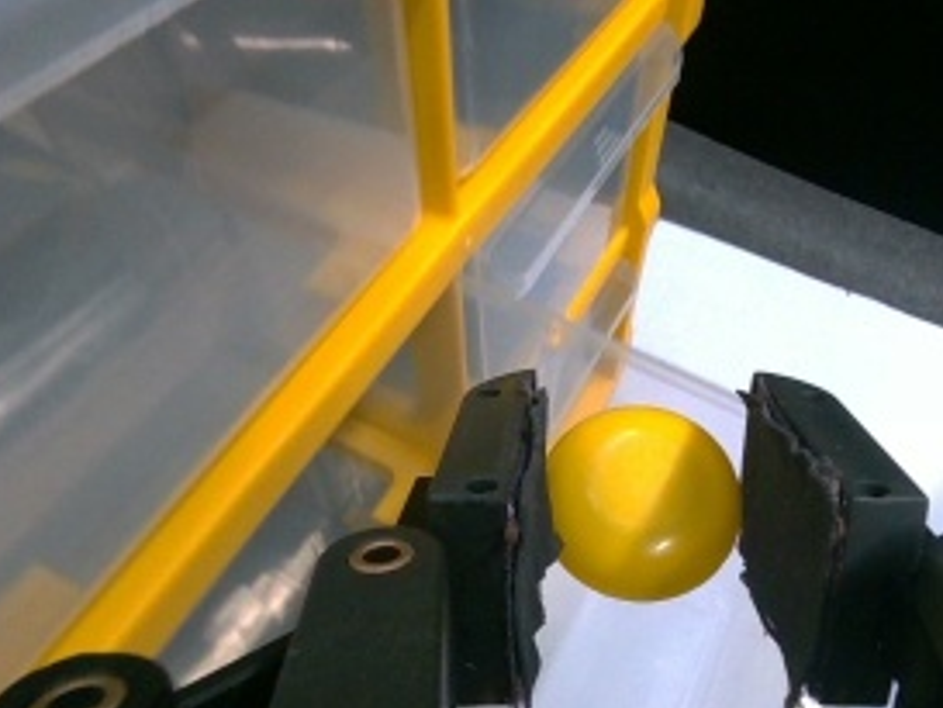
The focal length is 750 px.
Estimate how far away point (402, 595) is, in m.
0.064
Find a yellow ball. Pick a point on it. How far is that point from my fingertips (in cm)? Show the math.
Where the fingertips would meet: at (637, 461), depth ≈ 11.4 cm
Yellow ball: at (644, 502), depth ≈ 8.8 cm
Ahead = object depth - fingertip depth = 8.8 - 11.4 = -2.6 cm
Right of the fingertips ≈ -0.1 cm
Down from the fingertips ≈ 0.3 cm
Distance = √(ahead² + right² + down²) = √((-2.6)² + (-0.1)² + 0.3²) = 2.6 cm
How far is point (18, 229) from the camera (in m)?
0.073
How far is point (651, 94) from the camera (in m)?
0.218
